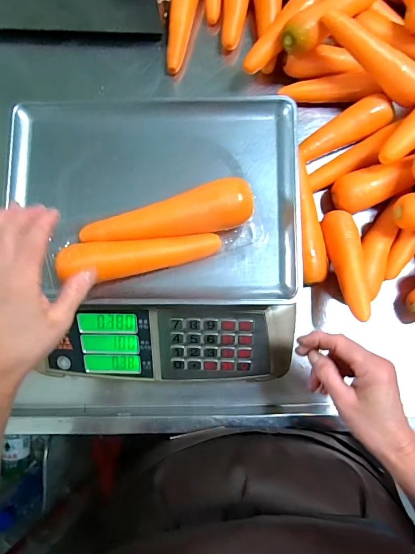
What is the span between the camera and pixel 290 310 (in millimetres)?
430

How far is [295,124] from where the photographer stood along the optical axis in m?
0.419

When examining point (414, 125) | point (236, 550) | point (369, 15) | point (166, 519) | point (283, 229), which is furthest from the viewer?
point (369, 15)

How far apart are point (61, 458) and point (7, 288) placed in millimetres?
817

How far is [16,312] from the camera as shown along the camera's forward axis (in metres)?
0.283

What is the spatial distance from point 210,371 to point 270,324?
0.100m

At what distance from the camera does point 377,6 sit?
53.7cm

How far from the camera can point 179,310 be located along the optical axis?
422 mm

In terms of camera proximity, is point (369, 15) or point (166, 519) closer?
point (166, 519)

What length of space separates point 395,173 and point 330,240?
0.122 metres

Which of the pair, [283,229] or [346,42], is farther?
[346,42]

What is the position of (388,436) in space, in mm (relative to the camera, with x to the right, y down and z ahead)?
(166, 147, 326)

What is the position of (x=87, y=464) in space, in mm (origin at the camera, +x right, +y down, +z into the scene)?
(-335, 522, 990)

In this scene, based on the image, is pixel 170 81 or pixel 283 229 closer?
pixel 283 229

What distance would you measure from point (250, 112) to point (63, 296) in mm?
315

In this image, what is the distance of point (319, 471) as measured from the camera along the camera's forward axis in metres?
0.330

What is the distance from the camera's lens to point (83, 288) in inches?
12.79

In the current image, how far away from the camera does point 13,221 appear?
0.313m

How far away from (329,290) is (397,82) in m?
0.294

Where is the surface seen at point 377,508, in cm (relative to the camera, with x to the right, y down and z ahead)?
(15.3, 20.8, 31.8)

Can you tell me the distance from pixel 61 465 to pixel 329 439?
793 mm

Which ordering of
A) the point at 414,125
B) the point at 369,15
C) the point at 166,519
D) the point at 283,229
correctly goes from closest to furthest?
the point at 166,519 → the point at 283,229 → the point at 414,125 → the point at 369,15

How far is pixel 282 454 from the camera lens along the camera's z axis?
34.3 centimetres
